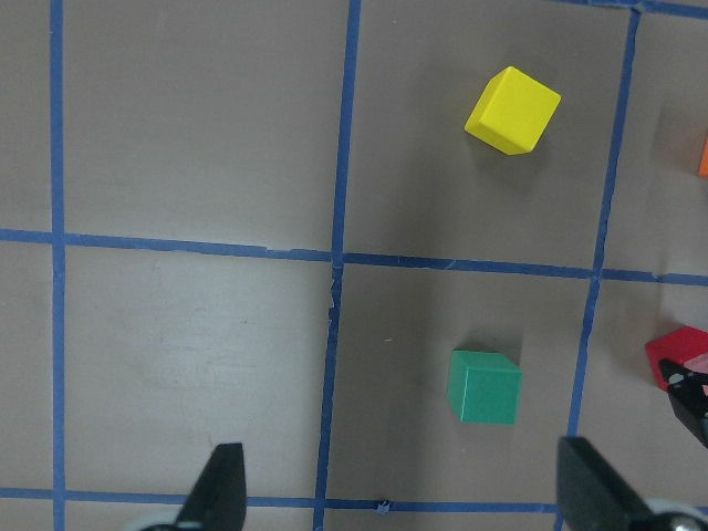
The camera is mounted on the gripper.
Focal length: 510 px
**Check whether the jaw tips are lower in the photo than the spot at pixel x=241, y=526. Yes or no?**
no

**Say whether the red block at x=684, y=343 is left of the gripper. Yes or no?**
no

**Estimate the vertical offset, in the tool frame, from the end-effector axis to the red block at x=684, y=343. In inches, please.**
down 1.8

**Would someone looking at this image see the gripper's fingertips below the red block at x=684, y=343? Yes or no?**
yes

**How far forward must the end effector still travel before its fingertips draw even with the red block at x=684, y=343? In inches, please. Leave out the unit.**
11.9

